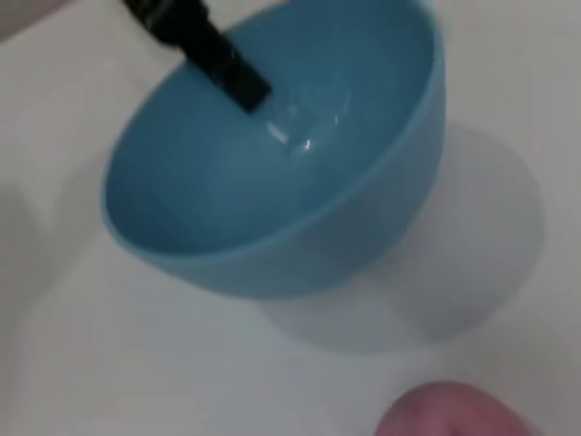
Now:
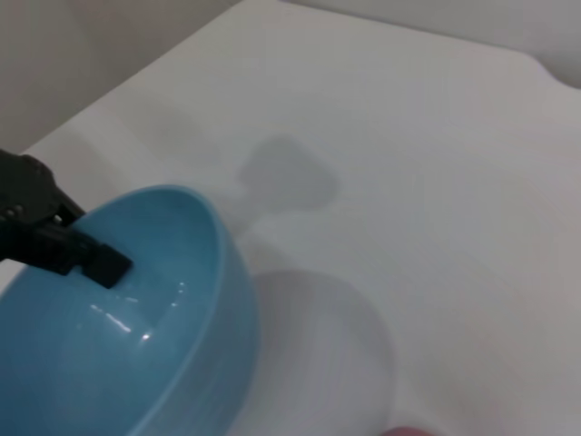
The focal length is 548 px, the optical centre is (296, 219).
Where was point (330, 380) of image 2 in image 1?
[431, 248]
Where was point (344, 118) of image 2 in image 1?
out of view
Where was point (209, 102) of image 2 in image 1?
out of view
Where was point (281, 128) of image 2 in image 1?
out of view
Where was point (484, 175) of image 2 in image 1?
out of view
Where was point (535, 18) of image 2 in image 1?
out of view
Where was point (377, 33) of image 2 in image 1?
out of view
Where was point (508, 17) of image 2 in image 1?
out of view
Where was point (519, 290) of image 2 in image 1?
out of view
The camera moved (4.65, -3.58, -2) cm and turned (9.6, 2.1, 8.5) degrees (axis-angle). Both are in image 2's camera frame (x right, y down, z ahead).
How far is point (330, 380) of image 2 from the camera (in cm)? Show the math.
Match in image 1: (431, 248)
Lens distortion: small
Corrected for the turn = (431, 248) rotated by (-9.6, -2.1, -8.5) degrees = (422, 322)
Shift in x = 422 − 330 = 92 px
Pixels from centre = 422 − 296 = 126 px
Depth = (focal length × move right − pixels from centre × move ahead) / shift = (548 × 4.65 − 126 × (-2)) / 92 = (2548.2 − (-252)) / 92 = 2800.2 / 92 = 30.4 cm
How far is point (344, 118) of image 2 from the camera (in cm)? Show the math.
Match in image 1: out of view, so can't triangulate
Estimated depth ≈ 45.7 cm
